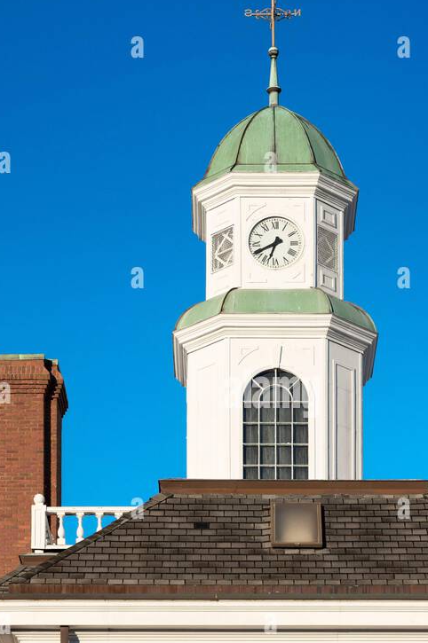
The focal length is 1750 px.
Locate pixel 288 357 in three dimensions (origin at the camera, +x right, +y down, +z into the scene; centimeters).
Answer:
(125, 61, 2958)

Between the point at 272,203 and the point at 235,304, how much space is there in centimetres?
212

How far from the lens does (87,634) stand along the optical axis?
20070 millimetres

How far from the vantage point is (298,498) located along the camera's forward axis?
74.6 ft

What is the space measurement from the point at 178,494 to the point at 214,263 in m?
8.76

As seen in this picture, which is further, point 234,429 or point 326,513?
point 234,429

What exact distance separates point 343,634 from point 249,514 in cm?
272

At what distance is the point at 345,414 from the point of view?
29.8 meters

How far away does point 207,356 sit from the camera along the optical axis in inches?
1178

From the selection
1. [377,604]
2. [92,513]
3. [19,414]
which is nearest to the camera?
[377,604]

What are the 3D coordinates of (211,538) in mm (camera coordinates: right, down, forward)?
(-30, 2700, 21602)

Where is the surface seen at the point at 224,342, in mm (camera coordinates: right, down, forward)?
(172, 360, 29550)

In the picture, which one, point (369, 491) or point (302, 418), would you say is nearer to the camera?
point (369, 491)

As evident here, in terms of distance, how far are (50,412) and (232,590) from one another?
15.6 metres

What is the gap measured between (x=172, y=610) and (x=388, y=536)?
10.5 ft

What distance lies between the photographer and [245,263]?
3019 cm

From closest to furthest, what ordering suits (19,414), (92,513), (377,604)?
1. (377,604)
2. (92,513)
3. (19,414)

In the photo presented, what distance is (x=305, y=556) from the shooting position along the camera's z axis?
69.0 ft

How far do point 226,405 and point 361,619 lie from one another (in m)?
9.77

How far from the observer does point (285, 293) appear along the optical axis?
29.8 m

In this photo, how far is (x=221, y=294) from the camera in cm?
3023

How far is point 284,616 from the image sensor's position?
65.7ft

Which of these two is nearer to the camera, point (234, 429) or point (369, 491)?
point (369, 491)
